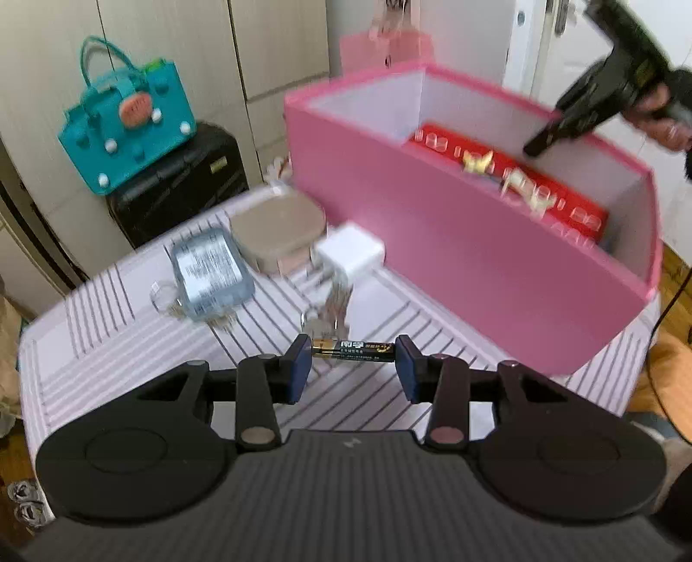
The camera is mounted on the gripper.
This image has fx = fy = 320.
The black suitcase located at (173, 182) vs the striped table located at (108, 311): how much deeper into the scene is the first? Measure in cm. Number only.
43
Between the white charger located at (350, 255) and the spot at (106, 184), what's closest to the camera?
white charger located at (350, 255)
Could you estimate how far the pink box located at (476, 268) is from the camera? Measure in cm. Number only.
20
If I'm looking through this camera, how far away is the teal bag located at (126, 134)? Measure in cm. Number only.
55
